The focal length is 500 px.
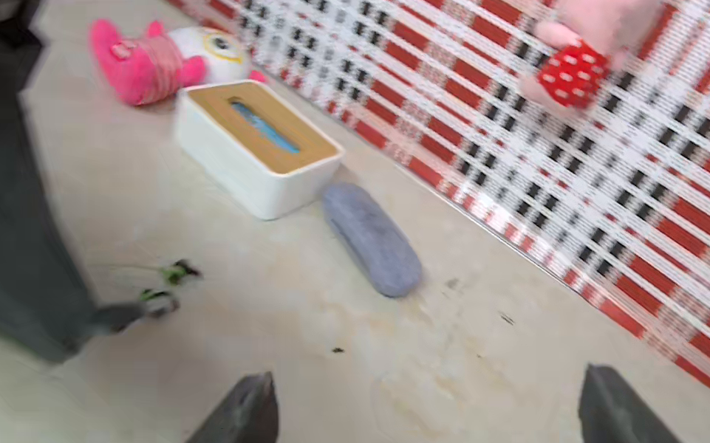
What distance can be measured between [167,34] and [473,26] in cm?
42.2

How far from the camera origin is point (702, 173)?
588 millimetres

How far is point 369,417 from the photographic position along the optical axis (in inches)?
17.98

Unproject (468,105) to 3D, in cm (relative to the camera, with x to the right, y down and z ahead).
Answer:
(18.0, -16.9, 74.1)

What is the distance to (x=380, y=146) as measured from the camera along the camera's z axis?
0.86m

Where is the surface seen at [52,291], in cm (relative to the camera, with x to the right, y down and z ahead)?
(-8.1, 1.6, 15.3)

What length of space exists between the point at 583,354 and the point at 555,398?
96 millimetres

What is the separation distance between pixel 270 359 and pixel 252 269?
0.10 m

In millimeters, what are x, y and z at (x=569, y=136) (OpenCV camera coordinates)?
(312, -114, 673)

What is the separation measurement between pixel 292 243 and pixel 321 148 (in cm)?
12.0

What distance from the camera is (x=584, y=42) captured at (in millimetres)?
519

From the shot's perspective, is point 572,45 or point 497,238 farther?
point 497,238

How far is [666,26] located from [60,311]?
658 mm

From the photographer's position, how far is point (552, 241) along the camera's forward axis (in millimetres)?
745

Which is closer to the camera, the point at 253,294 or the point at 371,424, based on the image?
the point at 371,424

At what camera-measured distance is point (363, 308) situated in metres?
0.54

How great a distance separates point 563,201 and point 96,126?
621 millimetres

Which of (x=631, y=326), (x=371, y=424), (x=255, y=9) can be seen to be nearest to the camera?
(x=371, y=424)

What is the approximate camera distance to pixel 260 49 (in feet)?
3.01

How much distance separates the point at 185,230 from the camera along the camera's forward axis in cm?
54.1

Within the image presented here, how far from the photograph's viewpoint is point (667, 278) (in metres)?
0.66

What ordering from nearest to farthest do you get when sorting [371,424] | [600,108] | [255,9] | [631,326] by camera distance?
[371,424]
[600,108]
[631,326]
[255,9]
